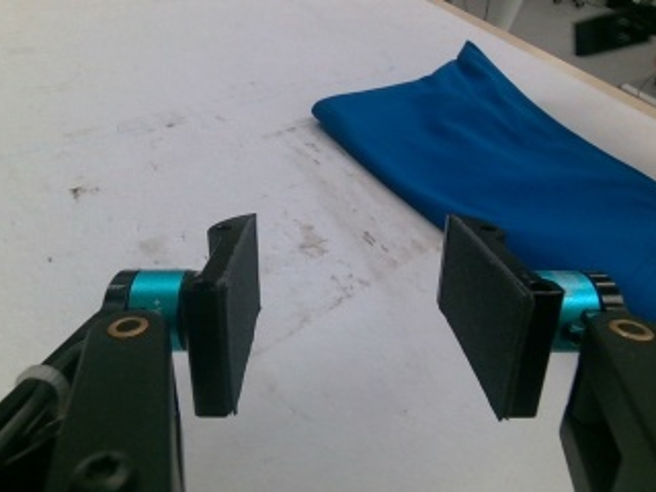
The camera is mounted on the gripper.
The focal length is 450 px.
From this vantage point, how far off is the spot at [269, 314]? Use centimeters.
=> 18.7 cm
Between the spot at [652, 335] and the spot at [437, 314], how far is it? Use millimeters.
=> 138 mm
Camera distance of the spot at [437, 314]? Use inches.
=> 8.2 in
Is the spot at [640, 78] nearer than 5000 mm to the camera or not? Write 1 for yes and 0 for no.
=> 1
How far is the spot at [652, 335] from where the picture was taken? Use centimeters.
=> 7.1 cm
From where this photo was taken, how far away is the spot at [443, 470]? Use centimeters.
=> 15.8 cm
